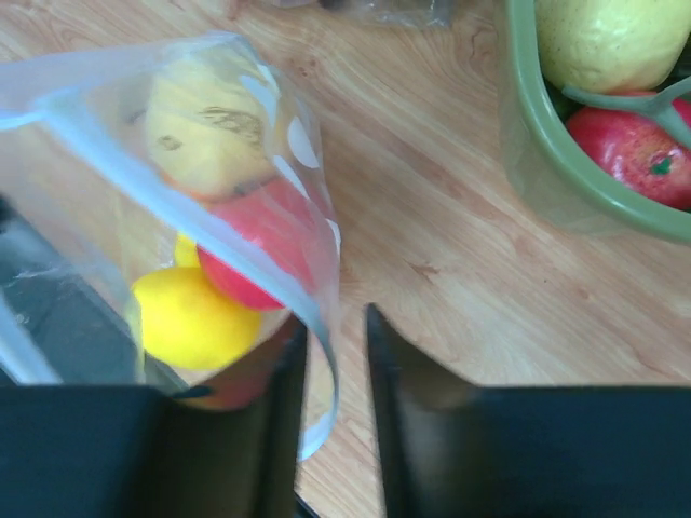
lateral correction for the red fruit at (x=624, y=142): right
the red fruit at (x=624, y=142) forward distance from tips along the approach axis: 9.8 cm
